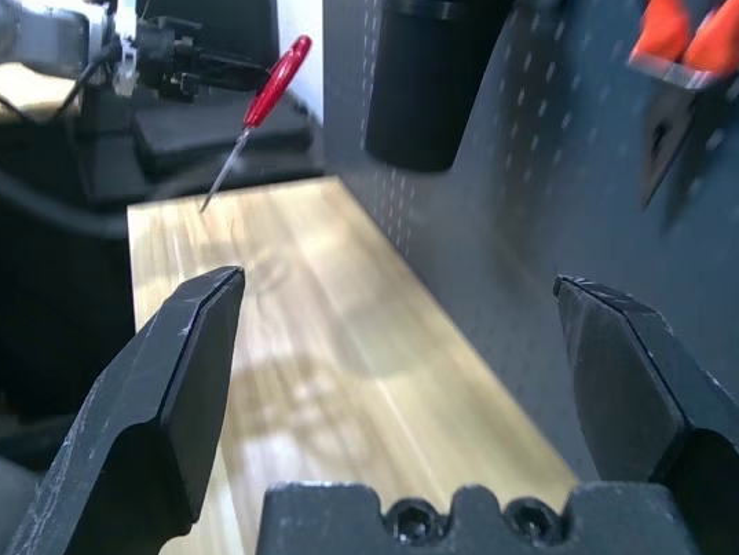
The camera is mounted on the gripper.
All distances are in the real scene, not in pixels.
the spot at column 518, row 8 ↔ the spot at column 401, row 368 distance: 294 millimeters
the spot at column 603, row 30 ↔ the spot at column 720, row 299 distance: 161 millimeters
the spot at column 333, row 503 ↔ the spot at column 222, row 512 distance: 334 millimeters
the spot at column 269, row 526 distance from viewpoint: 61 millimeters
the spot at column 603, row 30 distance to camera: 308 millimeters
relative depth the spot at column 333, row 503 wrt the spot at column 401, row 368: -413 millimeters
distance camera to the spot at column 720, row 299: 277 millimeters
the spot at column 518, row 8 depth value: 369 millimeters
